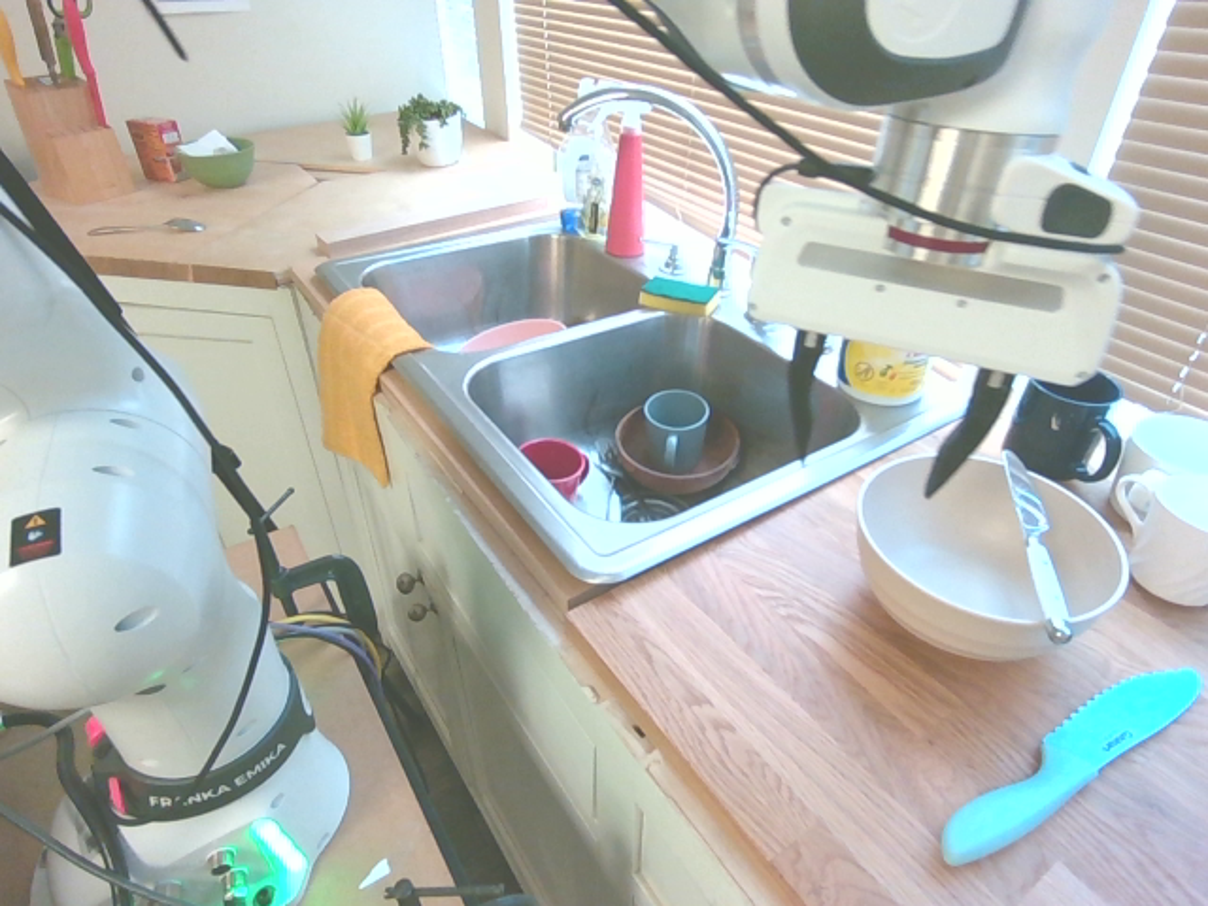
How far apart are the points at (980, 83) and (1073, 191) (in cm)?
7.0
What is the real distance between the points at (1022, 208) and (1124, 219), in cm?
4.5
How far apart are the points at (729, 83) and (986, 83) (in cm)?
14.1
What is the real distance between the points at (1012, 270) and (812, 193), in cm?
11.6
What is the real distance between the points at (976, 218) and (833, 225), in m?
0.076
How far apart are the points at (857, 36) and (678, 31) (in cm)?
14.3
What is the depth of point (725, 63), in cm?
38.7
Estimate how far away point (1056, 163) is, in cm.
36.0
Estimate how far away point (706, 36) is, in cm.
38.7
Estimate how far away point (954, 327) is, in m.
0.418
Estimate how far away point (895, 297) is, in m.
0.424
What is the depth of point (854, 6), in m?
0.293
